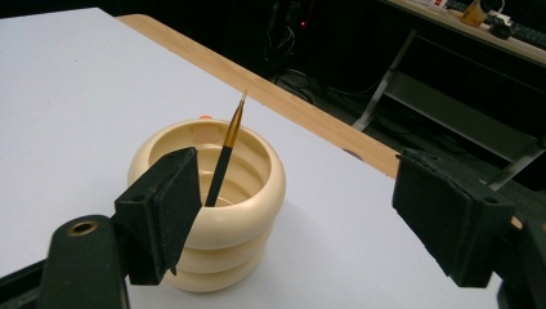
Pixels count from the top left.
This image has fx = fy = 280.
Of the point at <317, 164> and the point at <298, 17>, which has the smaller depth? point at <317, 164>
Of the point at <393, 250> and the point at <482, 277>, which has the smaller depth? point at <482, 277>
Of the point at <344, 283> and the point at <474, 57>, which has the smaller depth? point at <344, 283>
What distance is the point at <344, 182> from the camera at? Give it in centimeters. 33.7
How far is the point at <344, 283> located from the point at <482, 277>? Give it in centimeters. 19.5
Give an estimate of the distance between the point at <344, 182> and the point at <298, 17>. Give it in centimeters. 175.9
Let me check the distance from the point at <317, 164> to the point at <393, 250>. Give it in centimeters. 12.7
